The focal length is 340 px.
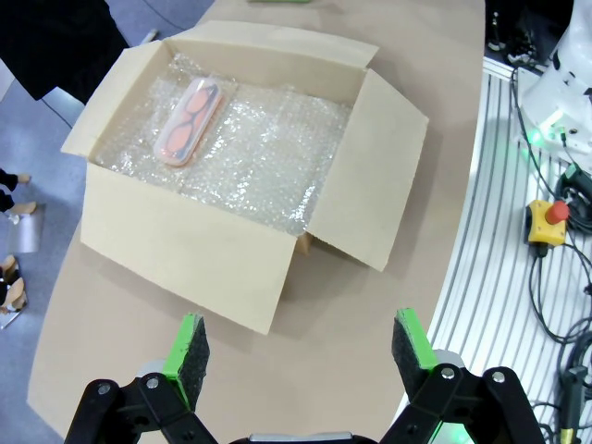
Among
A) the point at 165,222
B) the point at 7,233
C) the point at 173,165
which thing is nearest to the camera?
the point at 165,222

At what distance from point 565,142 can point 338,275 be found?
0.604 m

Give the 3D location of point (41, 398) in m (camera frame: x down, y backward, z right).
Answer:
(0.317, -0.433, -0.472)

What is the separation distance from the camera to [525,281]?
54.0cm

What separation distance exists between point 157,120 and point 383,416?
0.573 m

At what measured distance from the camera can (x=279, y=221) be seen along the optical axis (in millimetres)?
459

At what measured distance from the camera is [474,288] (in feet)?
1.818

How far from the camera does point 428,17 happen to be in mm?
564

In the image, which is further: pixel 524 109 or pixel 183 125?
pixel 524 109

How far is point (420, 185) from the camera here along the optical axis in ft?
1.532

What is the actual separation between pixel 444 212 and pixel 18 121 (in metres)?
2.975

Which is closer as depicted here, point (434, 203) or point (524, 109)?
point (434, 203)

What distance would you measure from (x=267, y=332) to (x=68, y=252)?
39.4 cm

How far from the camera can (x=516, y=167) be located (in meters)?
0.607

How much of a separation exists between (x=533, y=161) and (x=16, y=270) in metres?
2.483

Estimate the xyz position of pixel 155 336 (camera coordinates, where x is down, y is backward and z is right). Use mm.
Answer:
(160, -448, -205)

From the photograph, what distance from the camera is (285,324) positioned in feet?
1.431

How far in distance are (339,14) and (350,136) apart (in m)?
0.382

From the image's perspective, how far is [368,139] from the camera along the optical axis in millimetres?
397

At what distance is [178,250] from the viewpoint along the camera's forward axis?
406 mm

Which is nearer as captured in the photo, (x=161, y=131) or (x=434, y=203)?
(x=434, y=203)

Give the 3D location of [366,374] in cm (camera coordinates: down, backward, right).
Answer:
(19.3, -40.6, 9.3)

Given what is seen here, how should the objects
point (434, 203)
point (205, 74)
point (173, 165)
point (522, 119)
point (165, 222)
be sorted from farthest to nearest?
point (522, 119)
point (205, 74)
point (173, 165)
point (434, 203)
point (165, 222)
